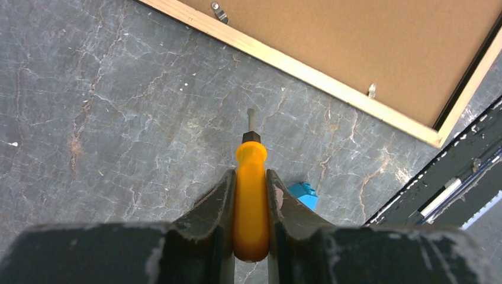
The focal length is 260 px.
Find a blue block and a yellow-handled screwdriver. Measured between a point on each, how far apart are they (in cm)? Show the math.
Blue block: pixel (300, 189), depth ≈ 30.3 cm
Yellow-handled screwdriver: pixel (251, 235), depth ≈ 9.8 cm
Difference in the image plane ≈ 5.8 cm
Depth difference = 30.3 - 9.8 = 20.5 cm
Total distance = sqrt(difference in the image plane^2 + depth difference^2) = sqrt(5.8^2 + 20.5^2) = 21.3 cm
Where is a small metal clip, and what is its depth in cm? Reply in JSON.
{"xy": [222, 16], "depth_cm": 24.7}
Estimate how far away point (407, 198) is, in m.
0.347
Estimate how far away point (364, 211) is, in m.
0.343
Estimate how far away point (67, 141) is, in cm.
26.6
